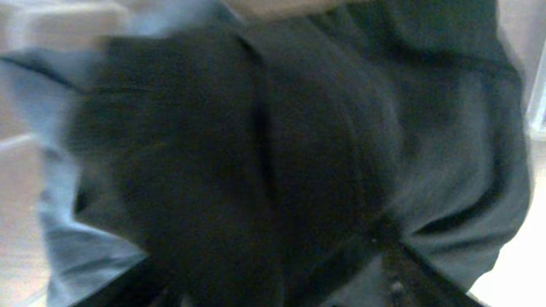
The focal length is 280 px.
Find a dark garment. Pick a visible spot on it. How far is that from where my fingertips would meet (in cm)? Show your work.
Where the fingertips would meet: pixel (269, 254), depth ≈ 9.5 cm
Dark garment: pixel (296, 146), depth ≈ 11.3 cm
Ahead = object depth - fingertip depth = 11.3 - 9.5 = 1.8 cm
Right of the fingertips ≈ 1.1 cm
Down from the fingertips ≈ -3.7 cm
Straight-line distance = √(ahead² + right² + down²) = √(1.8² + 1.1² + (-3.7)²) = 4.3 cm
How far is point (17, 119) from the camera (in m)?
0.190
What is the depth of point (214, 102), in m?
0.113
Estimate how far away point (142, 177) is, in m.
0.103
